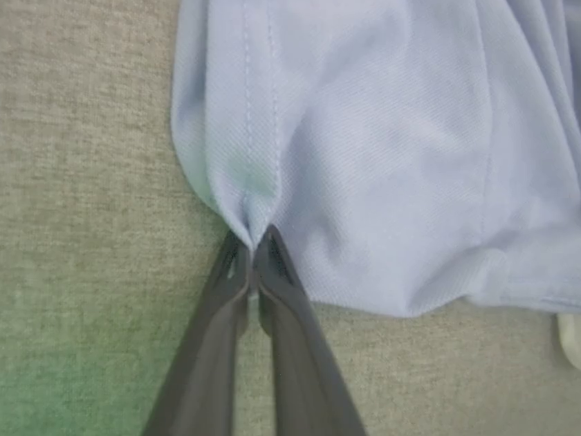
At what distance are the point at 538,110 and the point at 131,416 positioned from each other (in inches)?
7.00

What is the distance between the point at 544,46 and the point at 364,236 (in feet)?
0.386

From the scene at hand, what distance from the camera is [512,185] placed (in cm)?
14.4

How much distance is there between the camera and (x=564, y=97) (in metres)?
0.153

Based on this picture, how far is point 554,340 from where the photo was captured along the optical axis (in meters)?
0.163

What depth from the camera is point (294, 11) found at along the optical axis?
95mm

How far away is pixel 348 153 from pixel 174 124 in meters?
0.052

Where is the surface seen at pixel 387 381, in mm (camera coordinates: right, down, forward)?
(32, 55, 118)

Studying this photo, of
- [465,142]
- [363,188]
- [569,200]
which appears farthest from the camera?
[569,200]

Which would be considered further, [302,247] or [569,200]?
[569,200]

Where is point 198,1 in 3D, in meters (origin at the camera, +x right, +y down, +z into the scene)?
(-0.025, -0.059, 0.086)

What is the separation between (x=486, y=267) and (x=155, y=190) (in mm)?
113

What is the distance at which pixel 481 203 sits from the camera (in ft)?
0.445

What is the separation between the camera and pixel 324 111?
0.337 feet

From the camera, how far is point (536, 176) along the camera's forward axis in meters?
0.149

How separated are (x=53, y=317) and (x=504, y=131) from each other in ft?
0.538

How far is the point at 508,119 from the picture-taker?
140mm

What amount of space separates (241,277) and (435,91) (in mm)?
97

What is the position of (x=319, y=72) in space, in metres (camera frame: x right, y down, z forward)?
(0.009, -0.044, 0.101)

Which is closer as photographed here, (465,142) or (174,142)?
(174,142)

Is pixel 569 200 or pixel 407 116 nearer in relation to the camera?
pixel 407 116

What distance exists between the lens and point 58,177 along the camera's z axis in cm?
7.2

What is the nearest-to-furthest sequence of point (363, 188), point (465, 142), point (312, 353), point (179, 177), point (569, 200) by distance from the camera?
point (312, 353) → point (179, 177) → point (363, 188) → point (465, 142) → point (569, 200)
